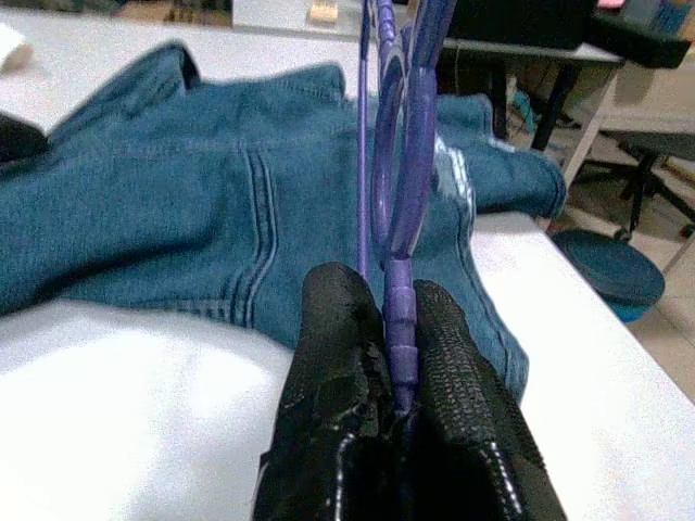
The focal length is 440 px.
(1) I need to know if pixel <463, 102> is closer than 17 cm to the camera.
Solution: Nope
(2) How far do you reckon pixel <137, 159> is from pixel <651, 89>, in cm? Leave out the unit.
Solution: 93.6
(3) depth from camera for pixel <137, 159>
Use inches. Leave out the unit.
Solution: 8.9
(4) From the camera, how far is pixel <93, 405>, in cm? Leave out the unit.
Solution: 15.5
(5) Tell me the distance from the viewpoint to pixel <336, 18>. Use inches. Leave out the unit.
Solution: 27.5
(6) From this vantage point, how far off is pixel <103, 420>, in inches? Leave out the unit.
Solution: 5.9
